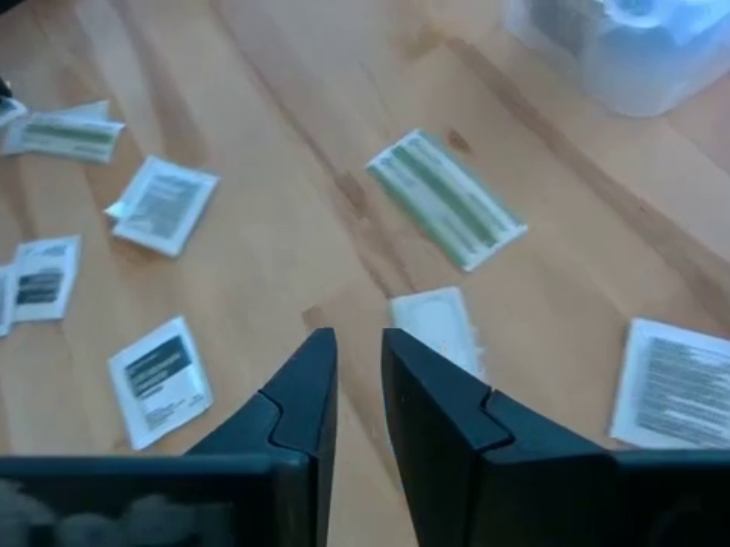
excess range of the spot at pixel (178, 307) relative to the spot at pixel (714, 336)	0.045 m.
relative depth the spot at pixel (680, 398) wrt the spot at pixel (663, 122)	-0.054 m.
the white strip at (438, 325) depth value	0.249 m.
